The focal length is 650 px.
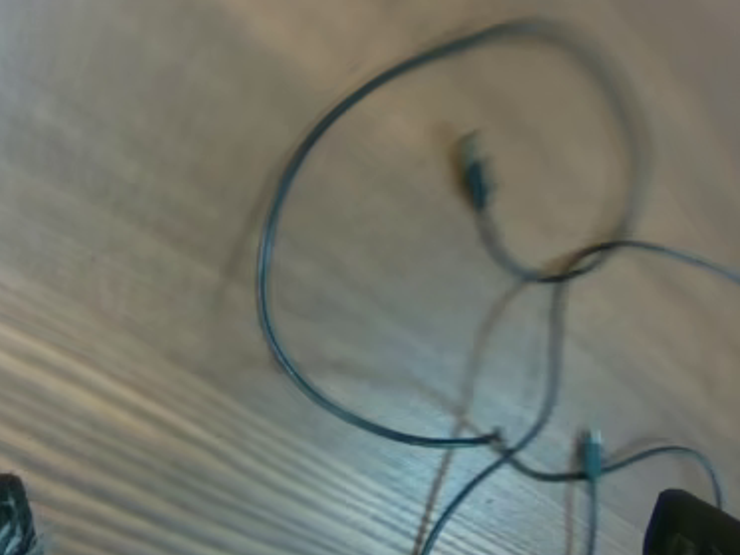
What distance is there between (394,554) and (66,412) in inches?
6.31

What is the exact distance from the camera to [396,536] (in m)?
0.295

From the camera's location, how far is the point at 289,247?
259 millimetres

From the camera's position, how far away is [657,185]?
1.230 feet

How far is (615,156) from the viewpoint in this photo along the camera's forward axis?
355 mm

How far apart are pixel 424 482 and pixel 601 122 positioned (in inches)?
8.21

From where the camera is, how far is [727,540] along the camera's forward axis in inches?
3.08

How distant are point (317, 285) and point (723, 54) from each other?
305 millimetres

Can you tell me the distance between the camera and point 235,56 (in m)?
0.244

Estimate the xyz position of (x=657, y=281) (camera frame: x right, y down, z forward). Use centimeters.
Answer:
(16.6, 0.2, 38.0)

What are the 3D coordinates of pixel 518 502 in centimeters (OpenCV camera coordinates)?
(7.6, 11.6, 33.3)

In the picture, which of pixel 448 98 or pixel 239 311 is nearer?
pixel 239 311

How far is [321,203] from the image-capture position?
0.266m

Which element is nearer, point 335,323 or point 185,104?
point 185,104

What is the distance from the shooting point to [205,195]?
24.1 cm

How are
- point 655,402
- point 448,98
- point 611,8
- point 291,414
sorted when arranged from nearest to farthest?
1. point 291,414
2. point 448,98
3. point 611,8
4. point 655,402

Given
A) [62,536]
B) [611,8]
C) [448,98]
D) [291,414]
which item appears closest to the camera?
[62,536]

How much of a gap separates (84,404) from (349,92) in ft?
0.523

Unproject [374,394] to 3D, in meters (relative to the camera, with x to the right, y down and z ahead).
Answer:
(0.002, 0.052, 0.284)

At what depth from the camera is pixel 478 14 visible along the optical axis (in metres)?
0.302

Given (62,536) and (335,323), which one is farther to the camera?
(335,323)

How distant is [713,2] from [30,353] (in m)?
0.413

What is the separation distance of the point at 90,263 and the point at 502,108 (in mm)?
200
